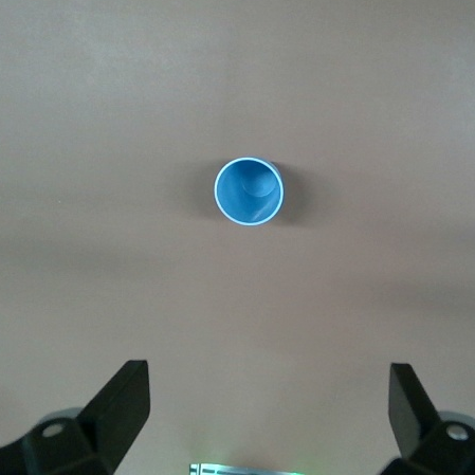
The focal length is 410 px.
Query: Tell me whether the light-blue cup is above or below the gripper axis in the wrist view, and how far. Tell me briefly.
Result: Roughly 67 mm up.
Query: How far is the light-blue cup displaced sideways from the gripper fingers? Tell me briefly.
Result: For the light-blue cup: 55 mm left.
